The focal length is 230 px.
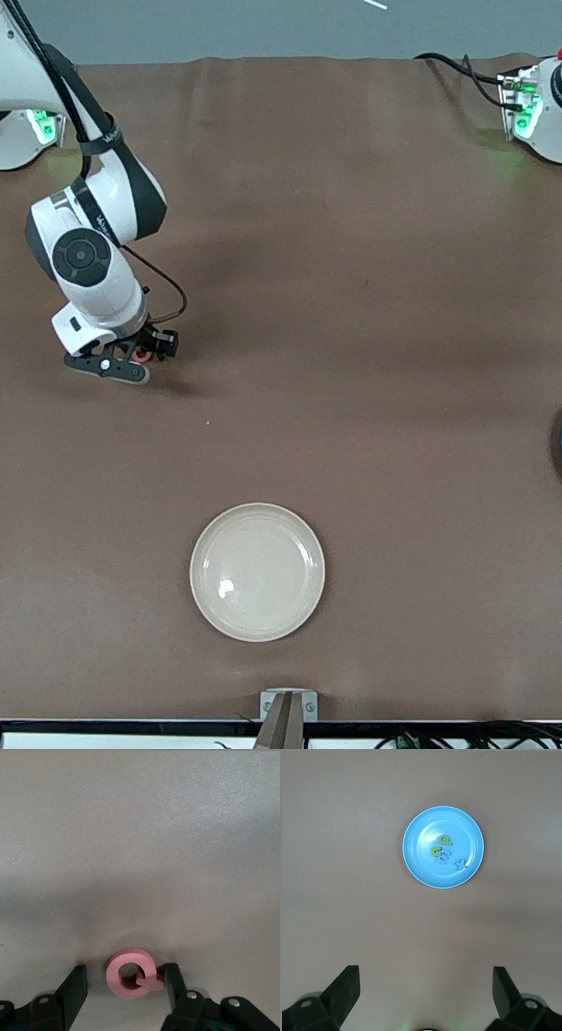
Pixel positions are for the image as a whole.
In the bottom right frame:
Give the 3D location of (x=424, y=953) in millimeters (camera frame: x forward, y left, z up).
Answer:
(641, -8, -178)

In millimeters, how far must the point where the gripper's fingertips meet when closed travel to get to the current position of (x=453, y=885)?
422

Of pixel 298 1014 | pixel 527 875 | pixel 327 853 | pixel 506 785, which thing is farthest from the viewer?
pixel 327 853

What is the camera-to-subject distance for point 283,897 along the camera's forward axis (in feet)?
2.144

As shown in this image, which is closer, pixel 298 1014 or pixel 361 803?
pixel 298 1014

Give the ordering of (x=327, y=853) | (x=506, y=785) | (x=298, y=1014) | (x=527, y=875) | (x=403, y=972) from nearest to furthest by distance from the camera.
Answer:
(x=298, y=1014) < (x=506, y=785) < (x=527, y=875) < (x=327, y=853) < (x=403, y=972)

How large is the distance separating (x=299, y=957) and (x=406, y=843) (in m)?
0.463

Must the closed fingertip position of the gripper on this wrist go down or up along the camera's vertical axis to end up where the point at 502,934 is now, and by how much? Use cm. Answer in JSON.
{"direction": "down", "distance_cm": 5.7}

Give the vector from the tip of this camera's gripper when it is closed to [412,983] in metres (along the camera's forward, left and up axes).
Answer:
(0.500, 0.029, -0.208)

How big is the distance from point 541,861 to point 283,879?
0.691 meters

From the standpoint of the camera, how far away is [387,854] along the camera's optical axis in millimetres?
598

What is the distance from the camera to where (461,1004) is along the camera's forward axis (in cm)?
66.0

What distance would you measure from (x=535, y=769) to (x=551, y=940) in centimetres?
43.9

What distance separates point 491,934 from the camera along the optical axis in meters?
0.608

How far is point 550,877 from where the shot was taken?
22.06 inches

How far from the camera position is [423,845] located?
576 millimetres

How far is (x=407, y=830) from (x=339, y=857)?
0.656 ft

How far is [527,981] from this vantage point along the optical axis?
2.042 feet

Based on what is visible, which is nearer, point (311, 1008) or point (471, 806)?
point (311, 1008)

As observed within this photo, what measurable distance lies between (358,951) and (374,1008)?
0.192 metres

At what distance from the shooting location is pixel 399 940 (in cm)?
64.2

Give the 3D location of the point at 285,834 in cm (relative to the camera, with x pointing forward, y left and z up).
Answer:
(61.7, 35.4, 14.8)

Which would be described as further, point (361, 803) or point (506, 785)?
point (361, 803)

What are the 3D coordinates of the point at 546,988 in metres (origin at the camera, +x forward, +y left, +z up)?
(0.620, -0.360, -0.283)

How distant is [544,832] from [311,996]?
593 mm

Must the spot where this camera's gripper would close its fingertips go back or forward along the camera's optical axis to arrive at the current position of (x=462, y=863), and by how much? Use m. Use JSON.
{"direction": "forward", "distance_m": 0.408}

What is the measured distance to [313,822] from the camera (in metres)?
0.603
